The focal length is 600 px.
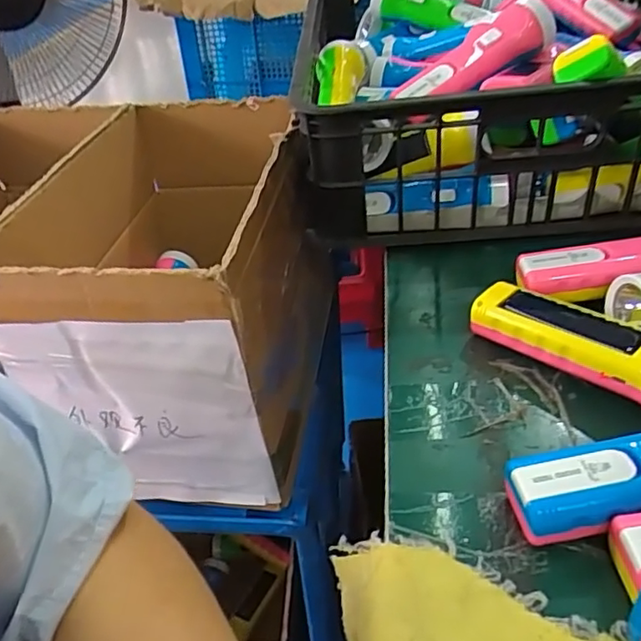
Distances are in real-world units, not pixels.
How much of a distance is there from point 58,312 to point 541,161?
398 millimetres

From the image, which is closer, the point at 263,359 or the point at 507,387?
the point at 507,387

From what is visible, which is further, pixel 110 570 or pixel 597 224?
pixel 597 224

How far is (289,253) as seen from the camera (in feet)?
1.799

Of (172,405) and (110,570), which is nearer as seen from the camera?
(110,570)

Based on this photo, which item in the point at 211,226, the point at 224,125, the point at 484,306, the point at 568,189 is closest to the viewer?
the point at 484,306

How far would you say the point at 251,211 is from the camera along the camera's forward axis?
1.508 feet

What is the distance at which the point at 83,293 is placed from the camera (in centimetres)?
42.4

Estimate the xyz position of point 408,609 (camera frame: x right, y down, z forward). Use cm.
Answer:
(4.2, 14.0, 29.4)

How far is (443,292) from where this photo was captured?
1.615ft

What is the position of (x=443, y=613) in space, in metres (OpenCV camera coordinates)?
(0.059, 0.141, 0.292)

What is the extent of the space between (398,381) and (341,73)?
1.191ft

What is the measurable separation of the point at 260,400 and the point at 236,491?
11.7cm

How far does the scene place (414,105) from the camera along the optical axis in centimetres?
46.1

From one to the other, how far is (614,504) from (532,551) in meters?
0.048

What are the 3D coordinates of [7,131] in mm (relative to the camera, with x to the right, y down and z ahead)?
(-384, -232, 727)

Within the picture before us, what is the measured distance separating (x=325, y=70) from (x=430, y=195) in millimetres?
205

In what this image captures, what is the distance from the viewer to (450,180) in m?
0.519

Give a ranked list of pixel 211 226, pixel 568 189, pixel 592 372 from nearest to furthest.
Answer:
pixel 592 372
pixel 568 189
pixel 211 226

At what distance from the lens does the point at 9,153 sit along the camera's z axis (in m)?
0.747

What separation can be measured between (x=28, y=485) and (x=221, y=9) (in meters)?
1.298

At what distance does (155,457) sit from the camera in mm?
520

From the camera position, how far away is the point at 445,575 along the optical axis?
307 mm
